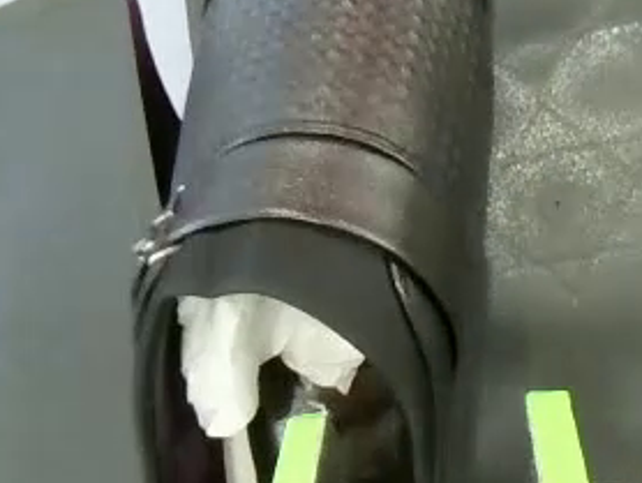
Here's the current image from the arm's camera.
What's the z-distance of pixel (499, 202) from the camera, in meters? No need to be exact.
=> It's about 0.25 m away.
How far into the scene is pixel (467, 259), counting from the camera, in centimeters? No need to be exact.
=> Roughly 19 cm.
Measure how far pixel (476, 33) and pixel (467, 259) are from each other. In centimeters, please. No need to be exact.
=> roughly 6 cm
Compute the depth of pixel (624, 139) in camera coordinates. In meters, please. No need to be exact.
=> It's about 0.24 m away.
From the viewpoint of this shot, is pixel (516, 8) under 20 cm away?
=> No.
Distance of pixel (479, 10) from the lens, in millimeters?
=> 217 mm or so.
